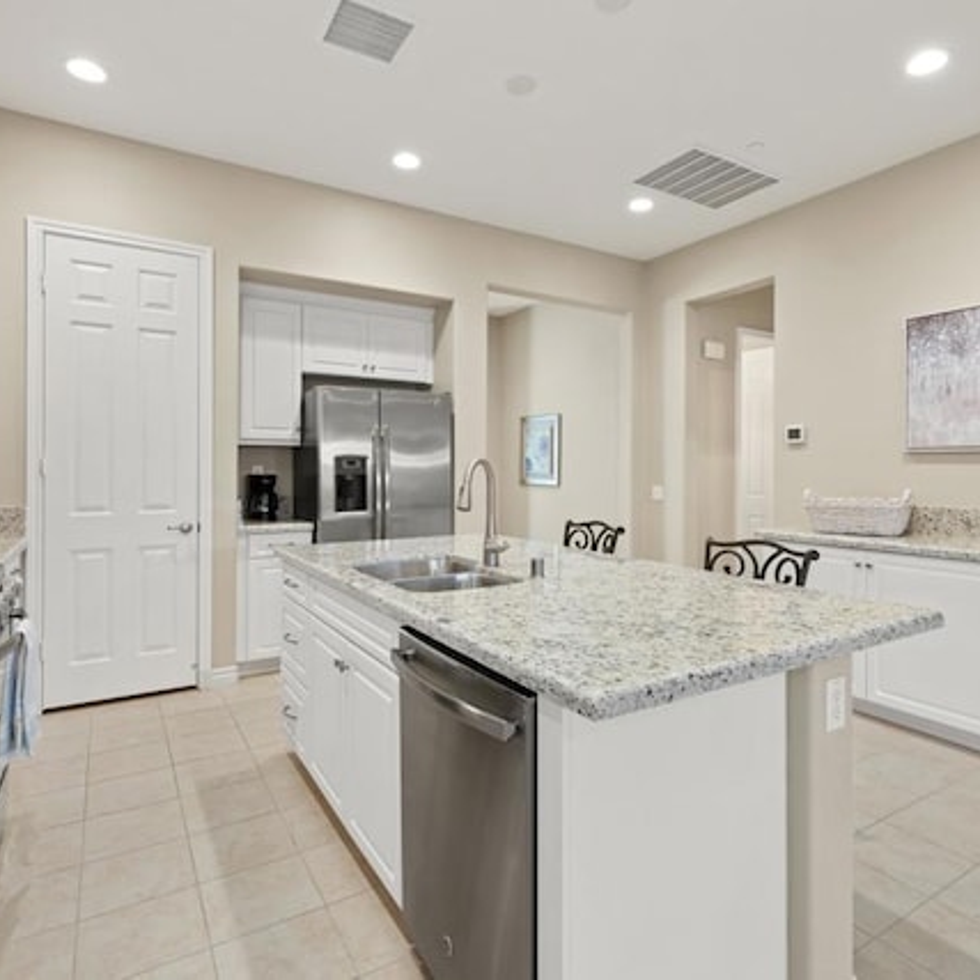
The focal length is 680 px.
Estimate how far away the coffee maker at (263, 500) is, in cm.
437.3
